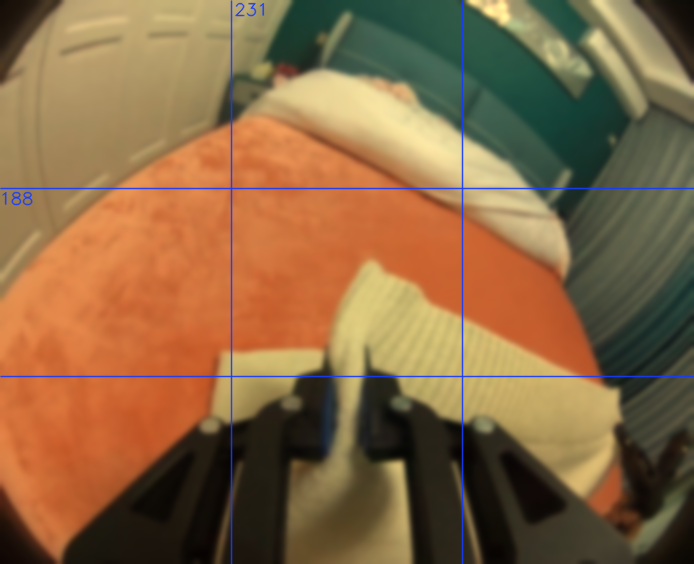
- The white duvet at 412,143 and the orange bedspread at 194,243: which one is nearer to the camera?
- the orange bedspread
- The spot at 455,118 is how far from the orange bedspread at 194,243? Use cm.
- approx. 162.5cm
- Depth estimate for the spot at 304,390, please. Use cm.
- approx. 8.7cm
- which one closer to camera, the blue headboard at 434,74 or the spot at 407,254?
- the spot at 407,254
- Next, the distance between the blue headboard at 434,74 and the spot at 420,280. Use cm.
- approx. 144.4cm
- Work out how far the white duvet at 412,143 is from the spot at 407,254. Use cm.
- approx. 46.0cm
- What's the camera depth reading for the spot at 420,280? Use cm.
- approx. 47.5cm
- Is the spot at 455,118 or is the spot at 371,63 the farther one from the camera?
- the spot at 455,118
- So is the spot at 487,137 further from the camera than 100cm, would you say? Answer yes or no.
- yes
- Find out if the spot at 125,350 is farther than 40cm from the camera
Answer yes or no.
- no
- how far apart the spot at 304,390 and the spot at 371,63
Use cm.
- approx. 163.0cm
